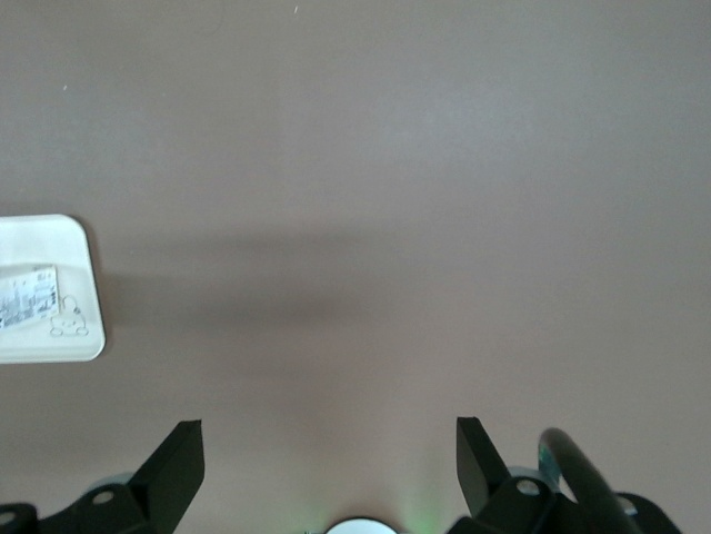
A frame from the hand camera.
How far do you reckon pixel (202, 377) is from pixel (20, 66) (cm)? Roughly 48.9cm
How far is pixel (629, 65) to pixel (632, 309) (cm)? Roughly 32.0cm
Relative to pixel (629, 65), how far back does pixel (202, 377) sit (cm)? Roughly 12.6cm
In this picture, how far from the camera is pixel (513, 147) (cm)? Roughly 55.5cm
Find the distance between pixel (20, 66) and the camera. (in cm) Roughly 56.4cm
